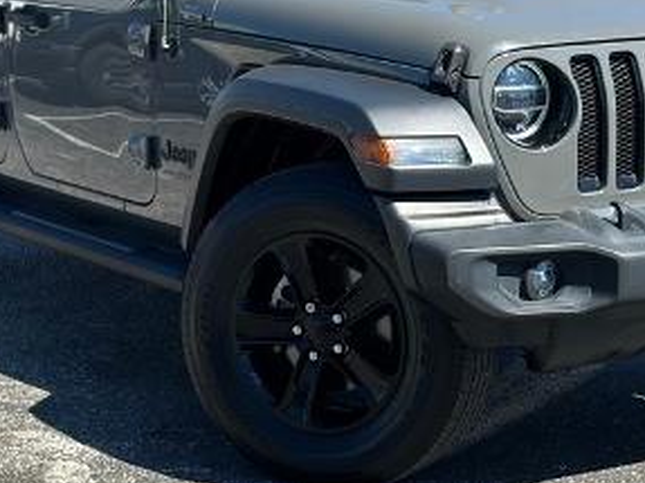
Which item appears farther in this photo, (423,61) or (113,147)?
(113,147)

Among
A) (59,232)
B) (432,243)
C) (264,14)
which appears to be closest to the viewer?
(432,243)

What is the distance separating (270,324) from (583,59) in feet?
3.46

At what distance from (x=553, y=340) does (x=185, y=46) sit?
4.99ft

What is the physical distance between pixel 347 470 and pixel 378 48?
105 centimetres

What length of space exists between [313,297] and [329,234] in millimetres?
217

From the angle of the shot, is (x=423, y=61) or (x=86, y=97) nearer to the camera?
(x=423, y=61)

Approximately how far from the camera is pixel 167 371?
20.0 ft

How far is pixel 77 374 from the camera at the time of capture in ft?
19.8

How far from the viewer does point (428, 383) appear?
4.51 meters

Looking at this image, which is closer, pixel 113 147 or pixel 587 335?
pixel 587 335

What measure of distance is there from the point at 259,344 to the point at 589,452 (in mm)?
996

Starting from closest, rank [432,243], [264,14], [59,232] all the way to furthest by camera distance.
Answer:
[432,243] → [264,14] → [59,232]

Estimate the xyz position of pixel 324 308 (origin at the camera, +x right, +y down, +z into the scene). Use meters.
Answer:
(0.01, 0.17, 4.77)

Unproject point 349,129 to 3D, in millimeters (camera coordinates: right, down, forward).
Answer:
(64, -265, 4440)

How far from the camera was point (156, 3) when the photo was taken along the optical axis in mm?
5419

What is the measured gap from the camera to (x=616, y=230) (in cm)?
447

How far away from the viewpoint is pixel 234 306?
489 centimetres

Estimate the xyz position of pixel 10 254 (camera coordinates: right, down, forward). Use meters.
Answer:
(-1.29, 0.06, 7.85)

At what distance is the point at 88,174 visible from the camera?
588 cm

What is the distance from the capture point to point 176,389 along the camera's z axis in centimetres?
587

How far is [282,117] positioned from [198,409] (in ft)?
4.10

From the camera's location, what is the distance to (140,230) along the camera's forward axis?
5.76m
